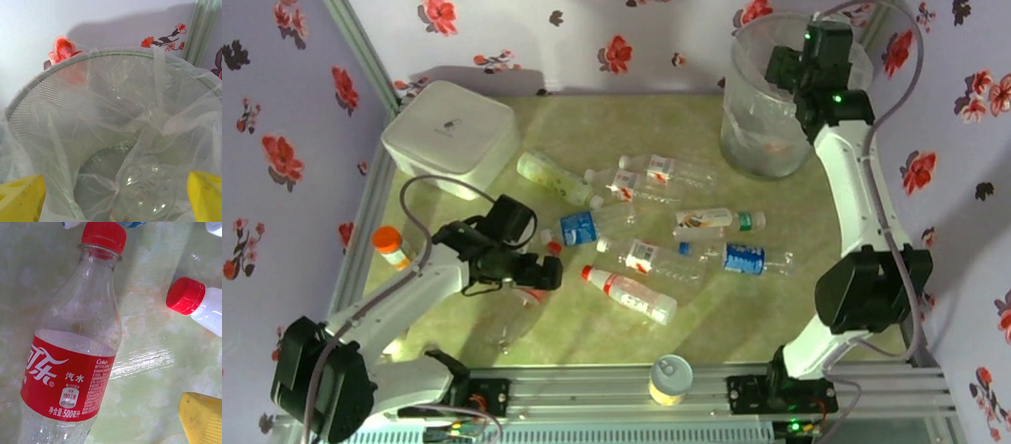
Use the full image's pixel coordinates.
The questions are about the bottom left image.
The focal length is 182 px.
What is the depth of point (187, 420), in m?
0.088
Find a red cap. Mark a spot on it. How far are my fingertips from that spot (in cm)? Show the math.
Where the fingertips would meet: pixel (88, 389), depth ~ 9.5 cm
Red cap: pixel (186, 294), depth ~ 14.8 cm
Ahead = object depth - fingertip depth = 14.8 - 9.5 = 5.3 cm
Right of the fingertips ~ 8.1 cm
Down from the fingertips ~ -6.1 cm
Total distance = sqrt(ahead**2 + right**2 + down**2) = sqrt(5.3**2 + 8.1**2 + (-6.1)**2) = 11.4 cm
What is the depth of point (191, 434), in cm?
8.5
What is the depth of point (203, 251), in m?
0.172
